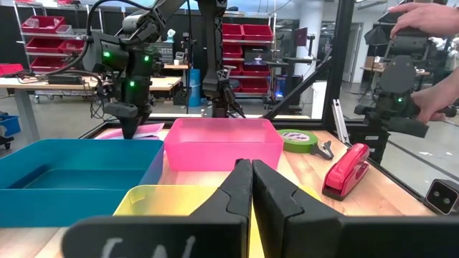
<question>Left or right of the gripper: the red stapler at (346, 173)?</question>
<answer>Right.</answer>
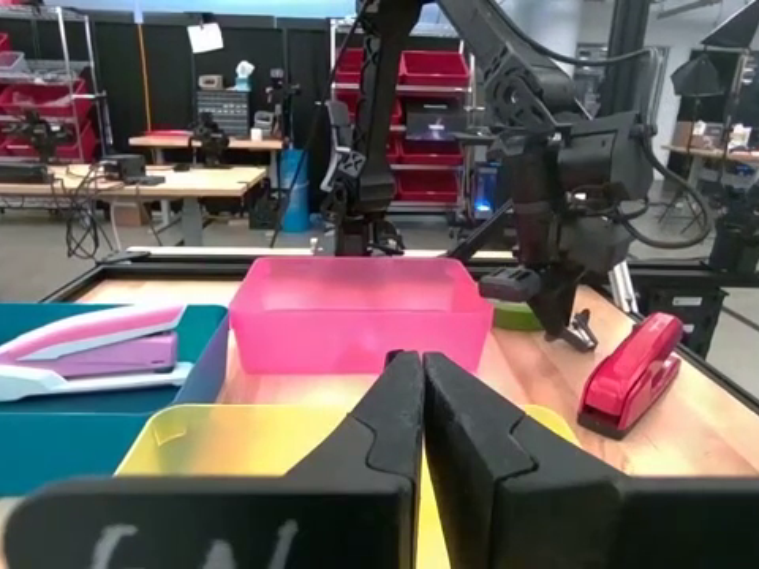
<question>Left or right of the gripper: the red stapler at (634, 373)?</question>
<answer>Right.</answer>
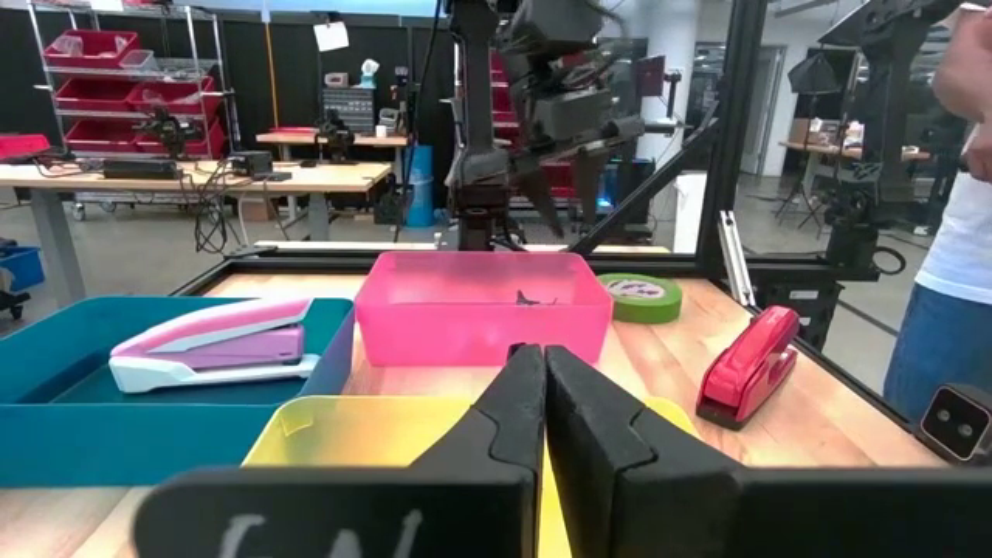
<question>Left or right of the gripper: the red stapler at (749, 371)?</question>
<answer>Right.</answer>
